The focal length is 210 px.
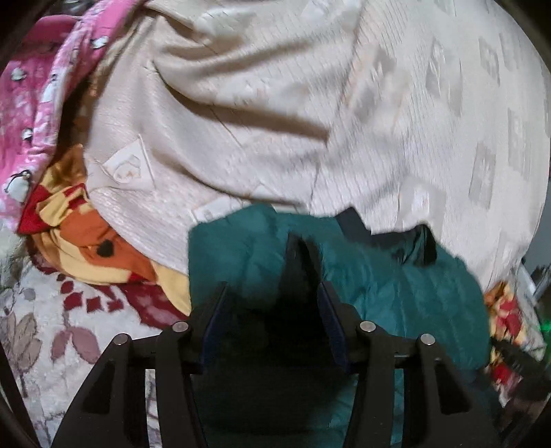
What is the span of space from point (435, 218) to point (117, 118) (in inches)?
22.61

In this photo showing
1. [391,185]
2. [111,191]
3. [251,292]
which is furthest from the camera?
[391,185]

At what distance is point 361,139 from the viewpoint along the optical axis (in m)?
0.252

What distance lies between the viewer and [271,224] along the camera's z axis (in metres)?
0.204

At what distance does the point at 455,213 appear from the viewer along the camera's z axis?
29.3cm

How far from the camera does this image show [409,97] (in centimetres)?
22.6

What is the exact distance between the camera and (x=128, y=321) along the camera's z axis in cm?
16.0

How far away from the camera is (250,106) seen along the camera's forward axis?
0.808 feet

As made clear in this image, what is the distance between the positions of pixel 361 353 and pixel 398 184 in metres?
0.292

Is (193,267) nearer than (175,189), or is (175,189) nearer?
(193,267)

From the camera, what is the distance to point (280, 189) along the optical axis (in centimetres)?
26.4

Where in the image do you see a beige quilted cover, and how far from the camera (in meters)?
[344, 121], 0.242 meters

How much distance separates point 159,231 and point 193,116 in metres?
0.178

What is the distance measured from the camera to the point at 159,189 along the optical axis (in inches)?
9.70

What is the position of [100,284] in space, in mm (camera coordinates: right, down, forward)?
(-204, 62, 178)

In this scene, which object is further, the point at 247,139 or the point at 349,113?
the point at 247,139

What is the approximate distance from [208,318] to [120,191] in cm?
23.5

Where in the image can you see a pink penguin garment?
(31, 114)

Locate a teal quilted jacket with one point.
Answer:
(396, 286)

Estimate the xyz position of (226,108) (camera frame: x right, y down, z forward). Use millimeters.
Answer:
(-74, -185, 273)
